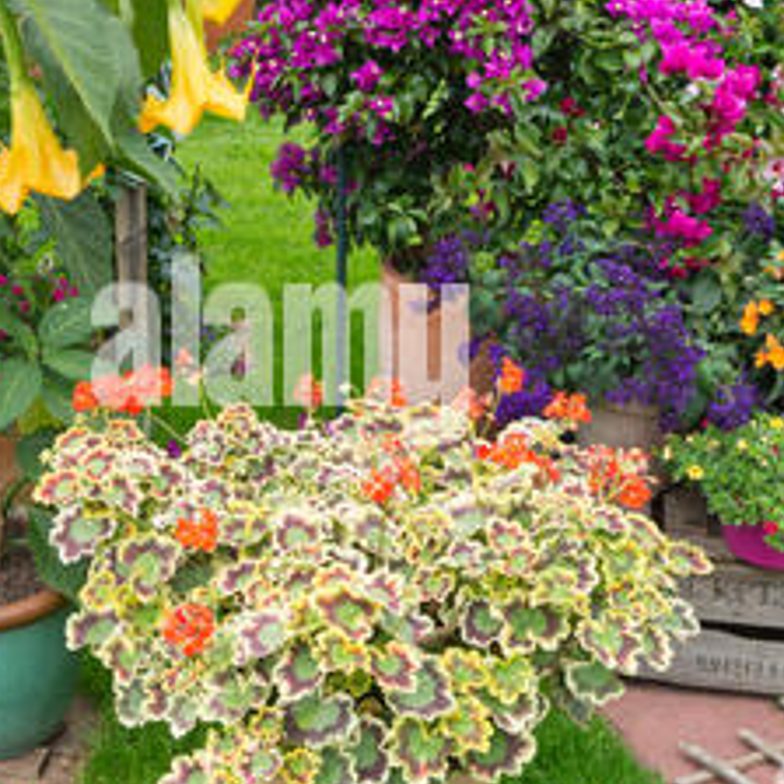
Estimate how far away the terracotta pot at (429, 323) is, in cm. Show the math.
Opposite edges: (384, 263), (483, 395)
True size ~ 35.4 cm
Size in pixels = sqrt((483 - 384)**2 + (395 - 263)**2) = 165 px
Focal length ~ 1310 px
Distance = focal length * true size / size in pixels = 1310 * 35.4 / 165 = 281.1 cm
